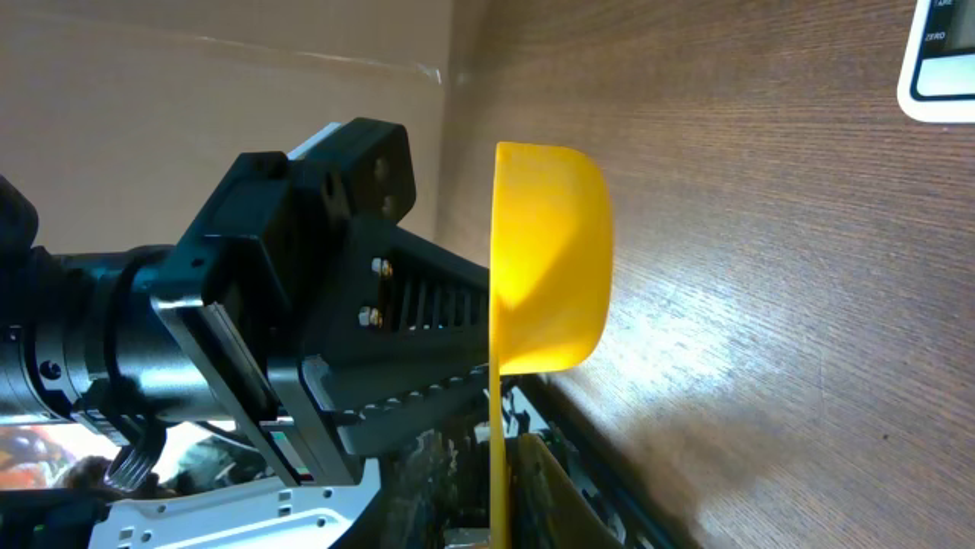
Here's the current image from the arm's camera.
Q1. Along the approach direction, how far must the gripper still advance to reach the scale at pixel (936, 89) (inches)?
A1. 4.5 inches

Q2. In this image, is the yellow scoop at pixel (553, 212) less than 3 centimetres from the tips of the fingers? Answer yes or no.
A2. no

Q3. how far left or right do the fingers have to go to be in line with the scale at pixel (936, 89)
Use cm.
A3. right: 15.9 centimetres

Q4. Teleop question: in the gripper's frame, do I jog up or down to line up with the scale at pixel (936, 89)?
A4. up

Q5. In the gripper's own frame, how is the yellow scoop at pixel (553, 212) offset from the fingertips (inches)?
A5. right: 0.6 inches, then up: 1.5 inches, then forward: 1.2 inches

